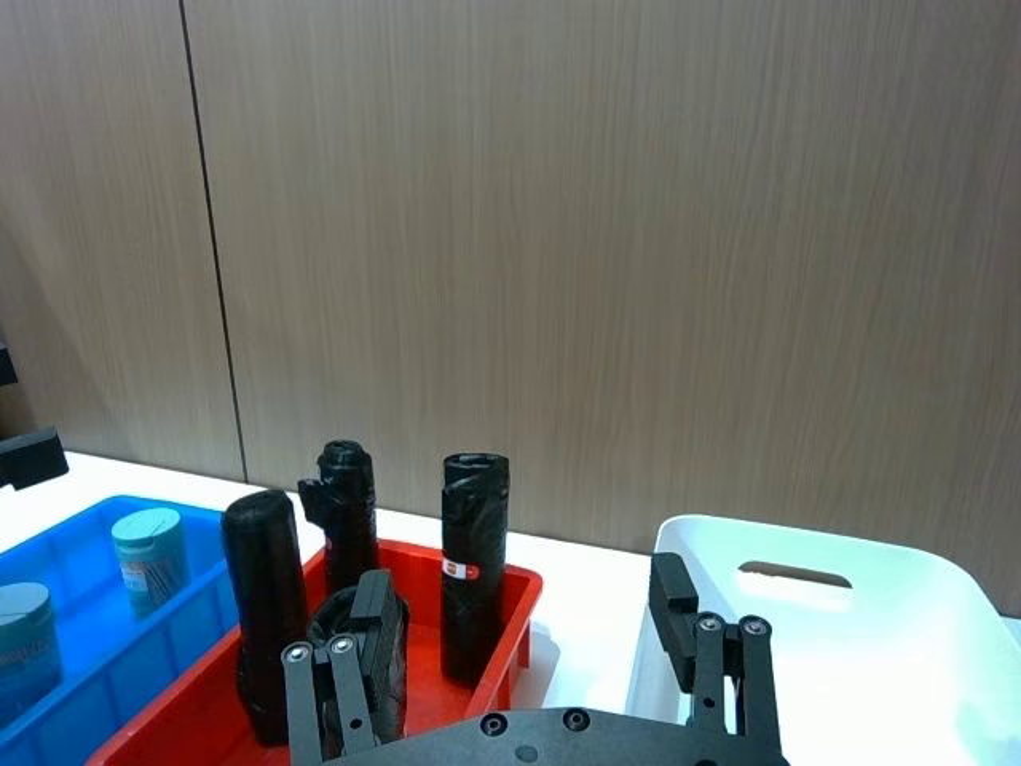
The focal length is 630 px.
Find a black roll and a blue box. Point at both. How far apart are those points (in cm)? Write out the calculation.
Black roll: at (476, 479), depth ≈ 41.8 cm
Blue box: at (122, 658), depth ≈ 38.7 cm
Difference across the image ≈ 24.4 cm
Depth difference = 41.8 − 38.7 = 3.1 cm
Total distance = √(difference across the image² + depth difference²) = √(24.4² + 3.1²) = 24.6 cm
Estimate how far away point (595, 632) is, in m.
0.515
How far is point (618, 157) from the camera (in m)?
0.520
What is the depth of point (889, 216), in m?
0.472
